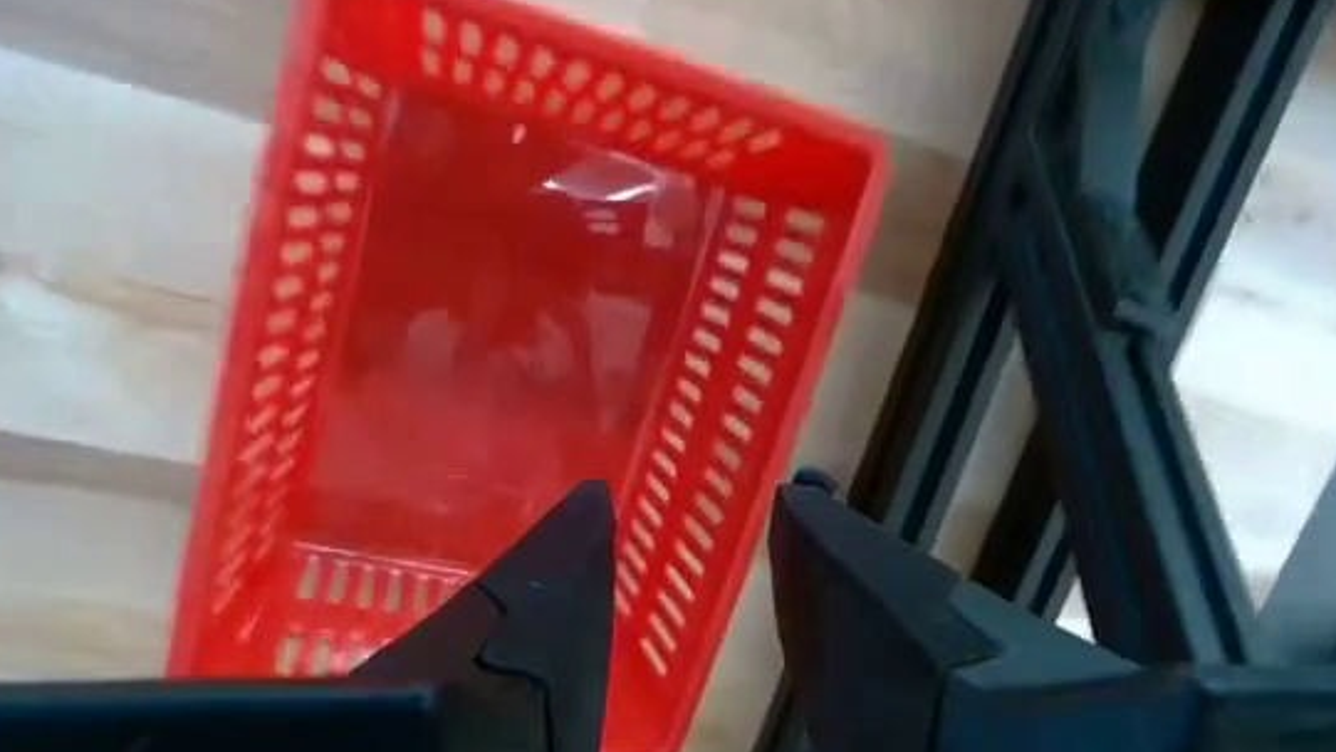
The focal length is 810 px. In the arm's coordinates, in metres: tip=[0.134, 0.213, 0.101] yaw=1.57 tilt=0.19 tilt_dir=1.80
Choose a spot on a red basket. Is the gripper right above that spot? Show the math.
Red basket: pixel (533, 350)
Going straight down, the gripper lands at: (582, 308)
Gap right in the picture ≈ -0.014 m
Gap up in the picture ≈ -0.010 m
Picture right, in the arm's axes = (cos(yaw), sin(yaw)) = (cos(1.57), sin(1.57)) = (0.001, 1.000)
Picture up, in the arm's axes = (-sin(yaw), cos(yaw)) = (-1.000, 0.001)
Move = gap right × picture right + gap up × picture up = -0.014 × (0.001, 1.000) + (-0.010) × (-1.000, 0.001) = (0.010, -0.014) m
New position = tip + move = (0.134, 0.213) + (0.010, -0.014) = (0.144, 0.199) m
Length of the move = √(0.010² + (-0.014)²) = 0.017 m
Lined up (within 0.02 m)? 0.017 < 0.02, so yes
